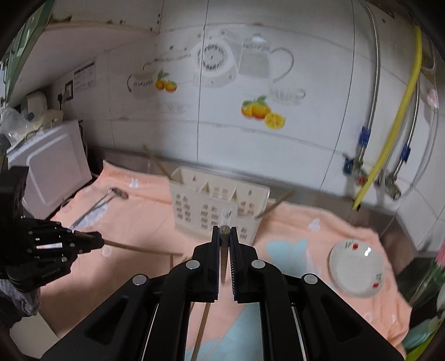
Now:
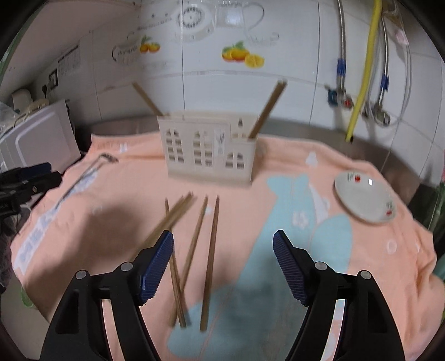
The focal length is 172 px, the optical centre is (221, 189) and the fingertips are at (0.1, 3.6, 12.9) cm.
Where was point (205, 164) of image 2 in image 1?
[211, 230]
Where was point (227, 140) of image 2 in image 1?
[233, 216]
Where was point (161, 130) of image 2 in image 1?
[171, 190]
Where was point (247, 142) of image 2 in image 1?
[252, 221]
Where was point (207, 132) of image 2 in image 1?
[215, 207]
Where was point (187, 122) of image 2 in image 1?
[197, 193]
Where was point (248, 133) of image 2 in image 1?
[254, 214]
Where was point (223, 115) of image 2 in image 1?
[234, 184]
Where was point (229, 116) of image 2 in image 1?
[239, 186]
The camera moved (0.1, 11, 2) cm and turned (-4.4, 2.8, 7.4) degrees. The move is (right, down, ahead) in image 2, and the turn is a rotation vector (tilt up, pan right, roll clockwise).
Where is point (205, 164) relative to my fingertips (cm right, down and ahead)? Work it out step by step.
Match in image 1: (211, 230)
Lens distortion: small
Without the rotation = (211, 230) rotated by (4.4, -2.8, -7.4) degrees = (207, 218)
Shift in y = 218 - 164 = 54 px
Pixels from centre = 218 - 189 = 29 px
Depth = (focal length * move down - pixels from centre * move ahead) / shift = (172 * 11 - 29 * 2) / 54 = (1892 - 58) / 54 = 1834 / 54 = 34.0 cm
Right of the camera = (x - centre x) * depth / focal length = (205 - 221) * 34.0 / 172 = -3.2 cm
Down from the camera = (y - centre y) * depth / focal length = (164 - 189) * 34.0 / 172 = -4.9 cm
From the fingertips = (right, down, depth) - fingertips = (-3.2, -4.9, 34.0) - (0.1, 3.6, 12.9) = (-3.3, -8.5, 21.1) cm
If I closed now, would that point be between the fingertips? no
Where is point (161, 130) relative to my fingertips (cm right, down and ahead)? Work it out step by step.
Match in image 1: (171, 190)
Lens distortion: too large to triangulate
Depth by eye ≈ 31.3 cm
Right of the camera ≈ -12.1 cm
Down from the camera ≈ -11.6 cm
From the fingertips = (right, down, depth) - fingertips = (-12.1, -11.6, 31.3) - (0.1, 3.6, 12.9) = (-12.2, -15.2, 18.4) cm
If I closed now, would that point be between the fingertips? no
